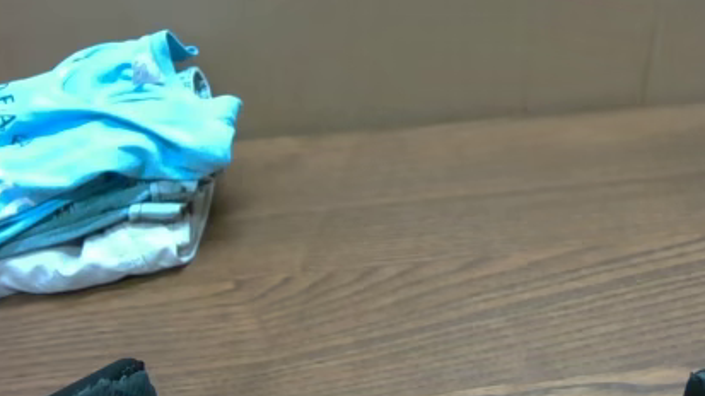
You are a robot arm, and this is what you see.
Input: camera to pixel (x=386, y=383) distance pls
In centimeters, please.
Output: 30.9 centimeters
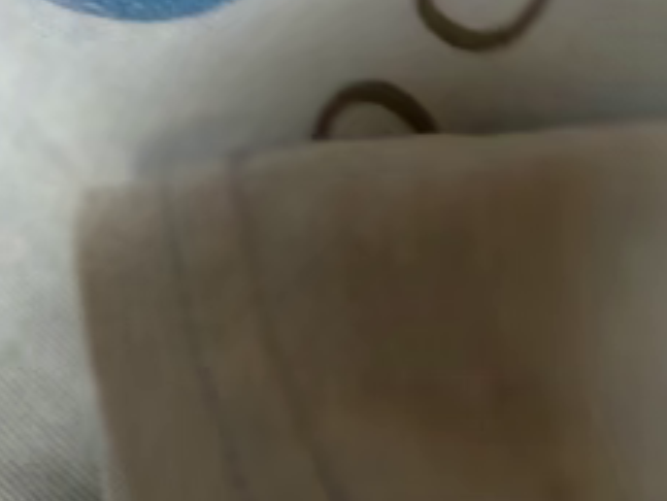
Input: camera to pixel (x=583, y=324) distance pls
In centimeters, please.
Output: 8.7 centimeters
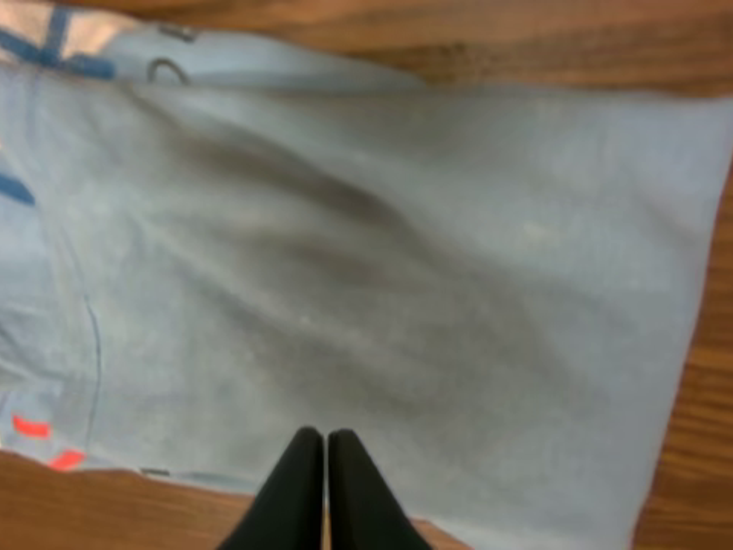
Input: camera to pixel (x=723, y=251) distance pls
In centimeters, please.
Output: 17.7 centimeters
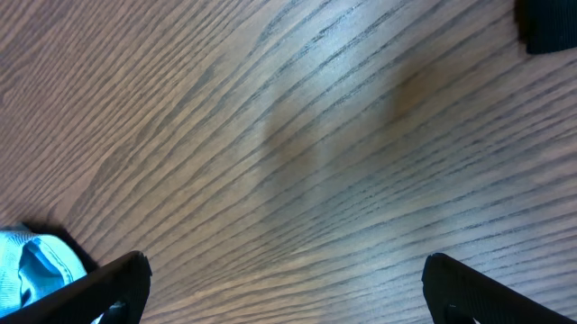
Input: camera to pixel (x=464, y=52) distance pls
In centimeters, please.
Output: 12.5 centimeters
